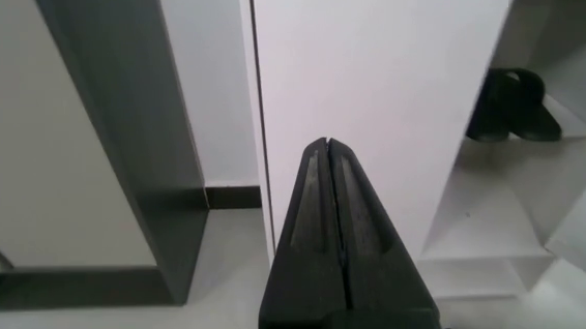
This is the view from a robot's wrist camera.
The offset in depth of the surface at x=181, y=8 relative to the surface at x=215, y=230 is -22.4 cm.
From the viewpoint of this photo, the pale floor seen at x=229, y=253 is 73.6 cm away.
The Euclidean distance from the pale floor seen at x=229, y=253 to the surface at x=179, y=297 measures 14.0 cm.
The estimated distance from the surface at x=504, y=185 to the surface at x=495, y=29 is 45.1 cm.
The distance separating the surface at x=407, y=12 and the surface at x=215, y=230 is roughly 61.6 cm.
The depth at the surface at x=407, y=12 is 30.8 cm.
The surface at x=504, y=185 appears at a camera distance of 66.8 cm.
